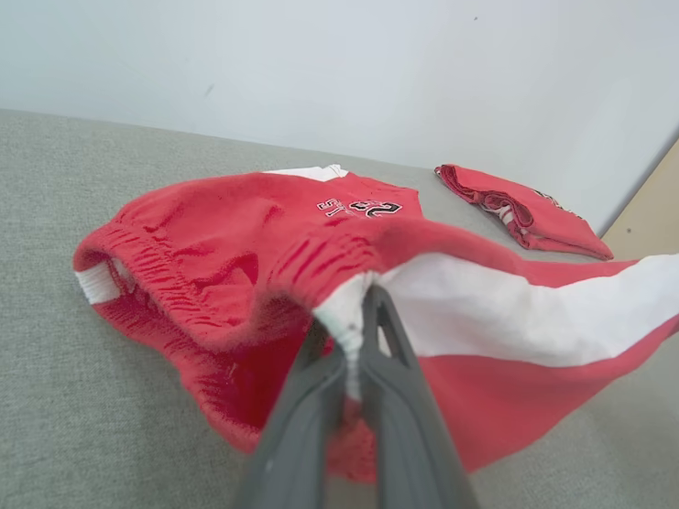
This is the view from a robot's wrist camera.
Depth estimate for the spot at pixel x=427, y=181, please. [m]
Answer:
0.57 metres.
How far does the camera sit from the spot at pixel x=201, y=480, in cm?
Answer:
17 centimetres.
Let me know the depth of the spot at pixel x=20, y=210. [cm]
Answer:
25 centimetres.
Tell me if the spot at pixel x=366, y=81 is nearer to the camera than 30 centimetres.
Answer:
No.
